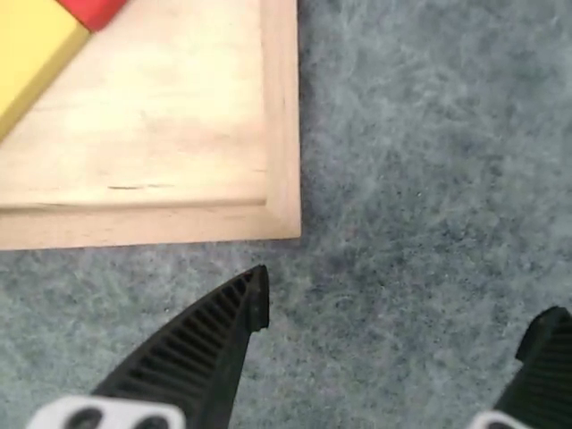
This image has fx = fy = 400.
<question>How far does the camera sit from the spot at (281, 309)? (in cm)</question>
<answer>13.7 cm</answer>
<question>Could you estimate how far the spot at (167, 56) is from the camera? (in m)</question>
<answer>0.123 m</answer>
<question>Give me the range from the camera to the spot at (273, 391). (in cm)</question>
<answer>14.1 cm</answer>
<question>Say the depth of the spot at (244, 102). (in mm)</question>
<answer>127 mm</answer>
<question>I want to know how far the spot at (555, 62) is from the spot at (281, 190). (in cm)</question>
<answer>10.0 cm</answer>
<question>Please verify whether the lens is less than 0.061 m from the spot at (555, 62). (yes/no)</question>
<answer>no</answer>
